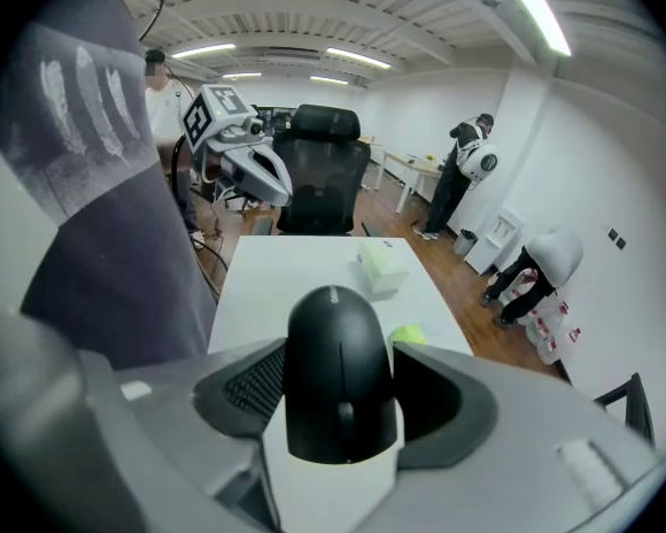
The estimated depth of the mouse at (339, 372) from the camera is 0.089m.
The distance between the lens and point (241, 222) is 1.776m.
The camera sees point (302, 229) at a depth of 1.027m.
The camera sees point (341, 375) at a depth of 0.088m.
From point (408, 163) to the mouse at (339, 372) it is 2.466m.
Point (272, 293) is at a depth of 0.413m.
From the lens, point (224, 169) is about 0.198m away.
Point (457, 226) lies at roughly 1.992m from the camera.
